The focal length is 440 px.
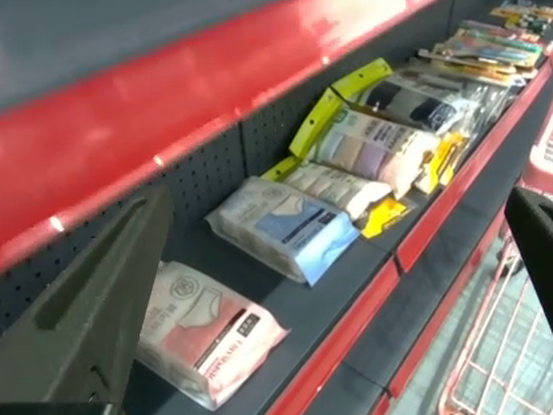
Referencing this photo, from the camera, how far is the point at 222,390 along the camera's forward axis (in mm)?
485

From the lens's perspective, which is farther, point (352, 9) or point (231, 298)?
point (231, 298)

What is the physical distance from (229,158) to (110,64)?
594mm

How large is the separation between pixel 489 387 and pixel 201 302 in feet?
2.565

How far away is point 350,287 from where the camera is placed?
0.603 meters

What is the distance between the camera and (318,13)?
0.236m

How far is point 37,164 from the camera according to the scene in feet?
0.497

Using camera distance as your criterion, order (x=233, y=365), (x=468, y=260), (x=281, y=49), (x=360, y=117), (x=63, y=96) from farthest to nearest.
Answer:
1. (x=468, y=260)
2. (x=360, y=117)
3. (x=233, y=365)
4. (x=281, y=49)
5. (x=63, y=96)

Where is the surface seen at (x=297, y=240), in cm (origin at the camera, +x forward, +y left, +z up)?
(61.1, -3.0, -4.7)

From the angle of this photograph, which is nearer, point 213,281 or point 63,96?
point 63,96

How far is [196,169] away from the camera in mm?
712

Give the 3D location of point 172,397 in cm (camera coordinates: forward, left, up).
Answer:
(50.5, 11.8, -21.7)

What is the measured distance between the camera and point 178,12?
18.9cm

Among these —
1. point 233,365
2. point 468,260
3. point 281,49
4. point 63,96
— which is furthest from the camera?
point 468,260

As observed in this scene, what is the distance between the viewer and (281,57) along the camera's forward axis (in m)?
0.220

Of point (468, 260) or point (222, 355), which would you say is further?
point (468, 260)

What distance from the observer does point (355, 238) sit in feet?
2.100

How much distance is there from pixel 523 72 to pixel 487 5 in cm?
47.1

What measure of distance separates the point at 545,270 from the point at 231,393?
450mm

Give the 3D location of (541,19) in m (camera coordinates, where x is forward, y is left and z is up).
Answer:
(1.304, -0.813, 0.577)

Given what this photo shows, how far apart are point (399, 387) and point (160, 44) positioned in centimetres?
91.8

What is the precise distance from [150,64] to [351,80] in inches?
29.01

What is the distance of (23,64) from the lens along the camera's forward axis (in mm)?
163
